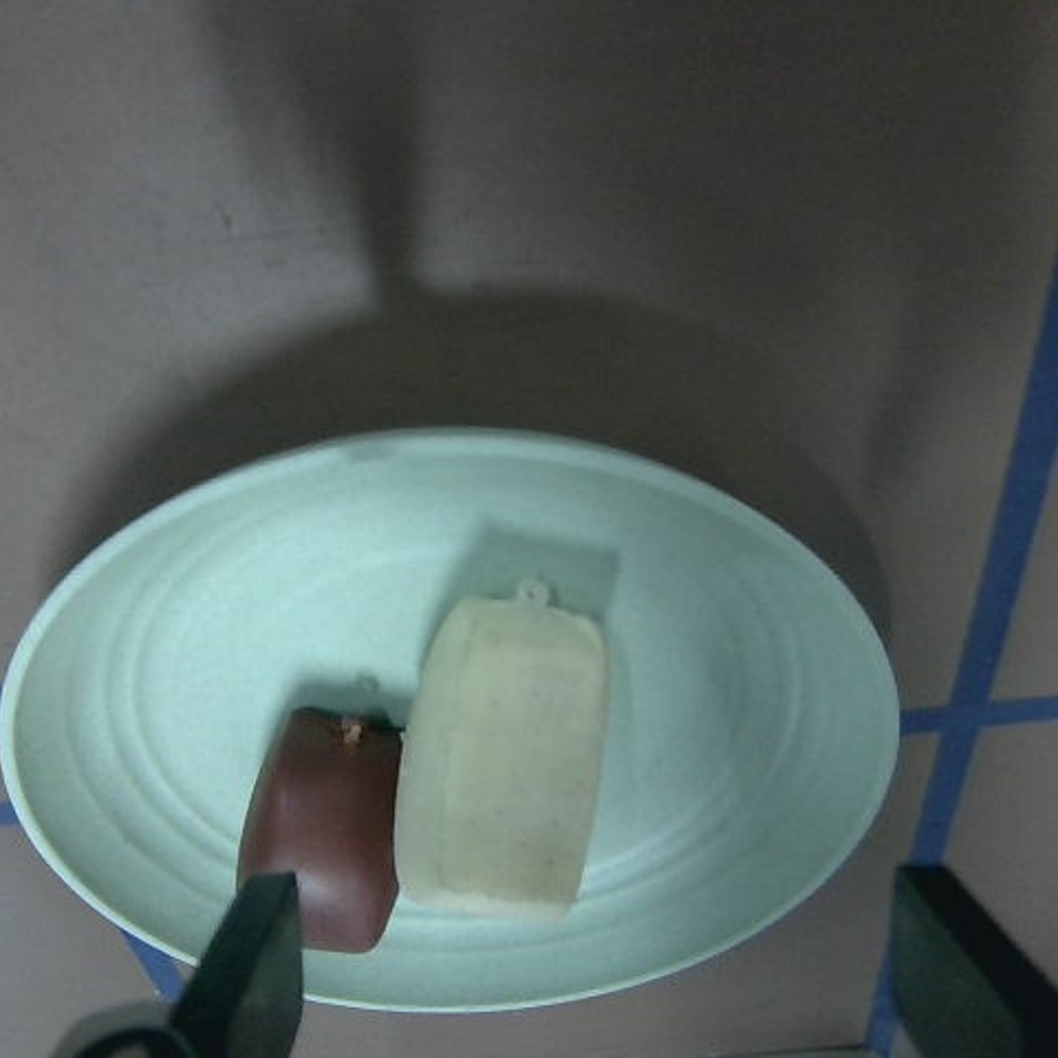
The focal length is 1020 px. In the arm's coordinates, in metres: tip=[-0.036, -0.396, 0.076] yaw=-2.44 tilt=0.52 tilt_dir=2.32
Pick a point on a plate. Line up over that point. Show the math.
Plate: at (296, 583)
Going straight down, the gripper lands at: (563, 651)
Error right in the image ≈ -0.056 m
Error up in the image ≈ 0.003 m
Image right, in the arm's axes = (cos(yaw), sin(yaw)) = (cos(-2.44), sin(-2.44)) = (-0.764, -0.645)
Image up, in the arm's axes = (-sin(yaw), cos(yaw)) = (0.645, -0.764)
Move = error right × image right + error up × image up = -0.056 × (-0.764, -0.645) + 0.003 × (0.645, -0.764) = (0.045, 0.034) m
Goal = tip + move = (-0.036, -0.396) + (0.045, 0.034) = (0.009, -0.362) m
Length of the move = √(0.045² + 0.034²) = 0.056 m
Already lined up (within 0.02 m)? 0.056 ≥ 0.02, so no
